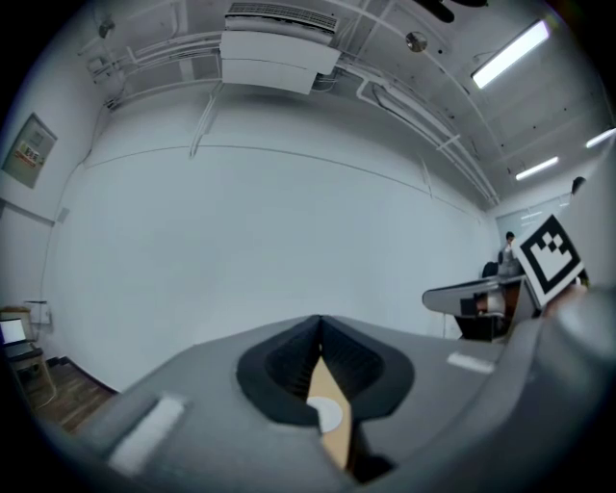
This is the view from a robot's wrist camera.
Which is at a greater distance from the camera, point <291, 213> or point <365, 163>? Point <365, 163>.
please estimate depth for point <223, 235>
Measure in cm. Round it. Roughly 78 cm.
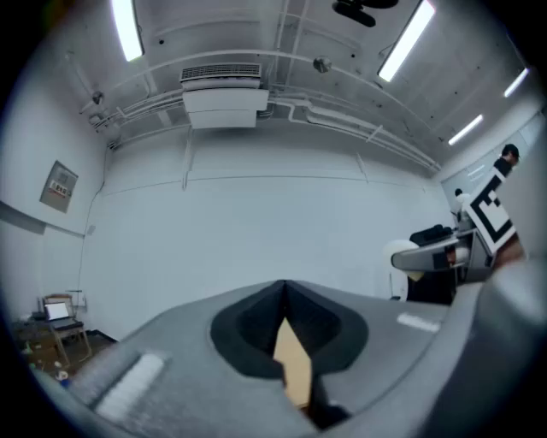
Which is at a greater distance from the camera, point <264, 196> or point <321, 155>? Point <321, 155>.
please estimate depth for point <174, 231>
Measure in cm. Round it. Roughly 111 cm.
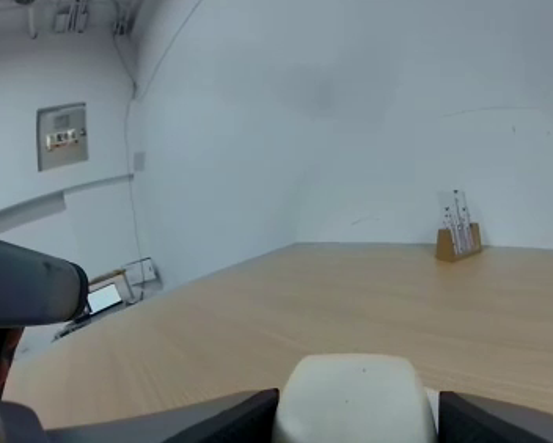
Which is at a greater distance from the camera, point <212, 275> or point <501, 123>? Point <212, 275>.
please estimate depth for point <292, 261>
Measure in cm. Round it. Roughly 58 cm.
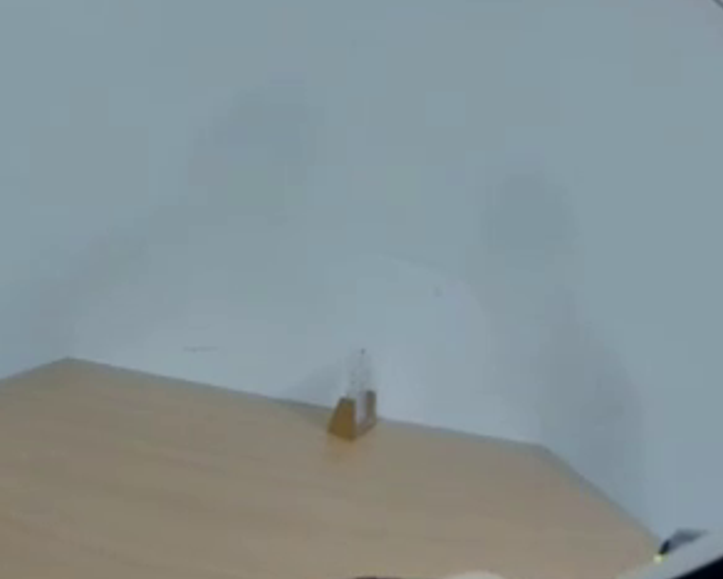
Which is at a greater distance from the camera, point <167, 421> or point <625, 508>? Point <625, 508>.
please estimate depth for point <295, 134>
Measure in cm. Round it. Roughly 64 cm.
